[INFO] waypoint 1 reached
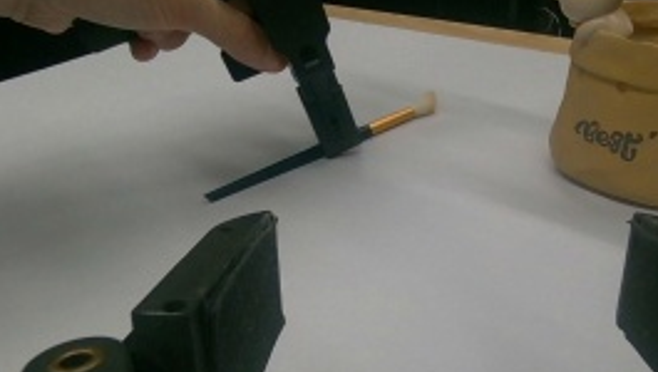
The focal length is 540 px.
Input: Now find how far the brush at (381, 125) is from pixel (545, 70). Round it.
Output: Approx. 6 inches
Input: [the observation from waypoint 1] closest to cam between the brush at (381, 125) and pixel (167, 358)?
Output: Pixel (167, 358)
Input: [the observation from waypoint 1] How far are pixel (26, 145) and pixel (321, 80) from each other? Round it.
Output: Approx. 10 inches
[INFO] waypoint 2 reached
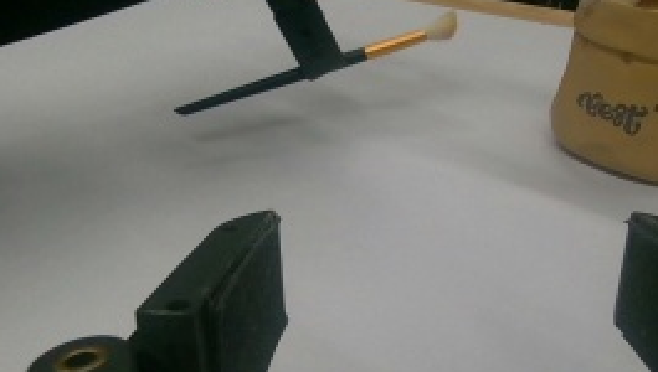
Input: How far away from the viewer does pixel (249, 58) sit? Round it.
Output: Approx. 17 inches
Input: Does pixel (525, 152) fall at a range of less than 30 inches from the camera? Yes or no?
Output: Yes
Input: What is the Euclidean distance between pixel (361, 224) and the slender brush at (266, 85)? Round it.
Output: Approx. 4 inches
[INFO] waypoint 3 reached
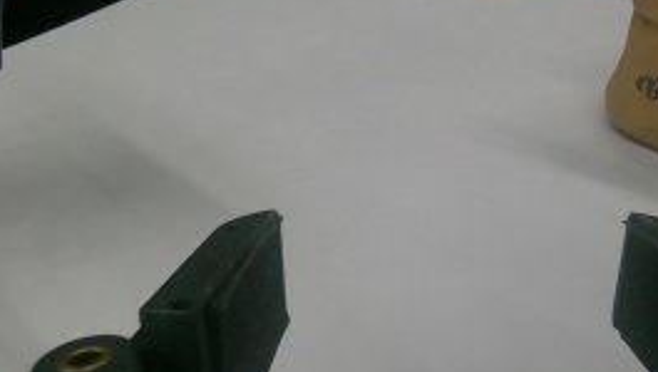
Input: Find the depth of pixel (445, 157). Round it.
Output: Approx. 11 inches
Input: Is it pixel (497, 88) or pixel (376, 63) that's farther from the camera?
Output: Pixel (376, 63)
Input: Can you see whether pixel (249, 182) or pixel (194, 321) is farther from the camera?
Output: Pixel (249, 182)
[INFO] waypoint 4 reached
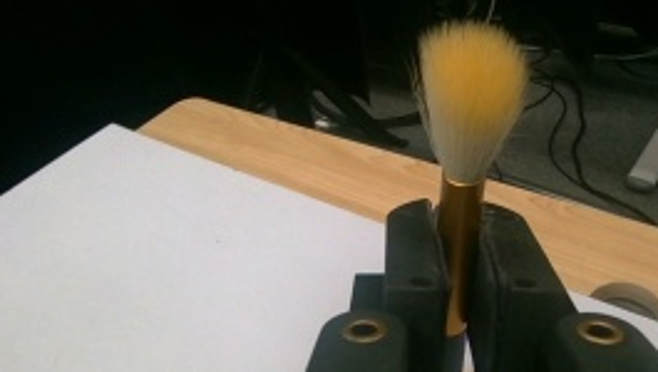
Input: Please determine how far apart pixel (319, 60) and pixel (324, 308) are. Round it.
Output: Approx. 53 inches
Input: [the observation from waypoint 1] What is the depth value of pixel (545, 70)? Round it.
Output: Approx. 16 inches
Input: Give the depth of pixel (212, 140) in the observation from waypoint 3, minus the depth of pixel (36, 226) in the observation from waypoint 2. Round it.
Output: 2 inches
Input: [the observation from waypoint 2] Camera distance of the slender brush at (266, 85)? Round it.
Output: Approx. 12 inches
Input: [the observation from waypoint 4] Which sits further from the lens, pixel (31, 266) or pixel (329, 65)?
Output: Pixel (329, 65)
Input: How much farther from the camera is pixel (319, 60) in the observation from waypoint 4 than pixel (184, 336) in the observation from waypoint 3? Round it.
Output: 61 inches
